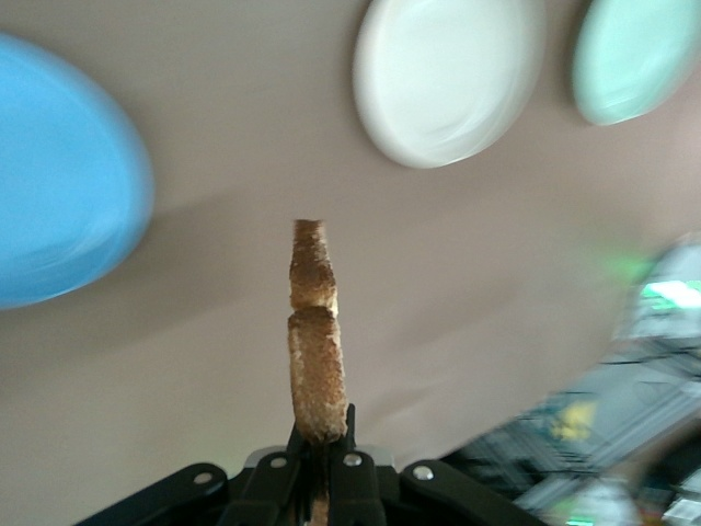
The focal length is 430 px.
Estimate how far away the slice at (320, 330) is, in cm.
14.3
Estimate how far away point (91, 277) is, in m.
0.36
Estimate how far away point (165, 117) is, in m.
0.35
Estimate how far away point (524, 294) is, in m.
0.68
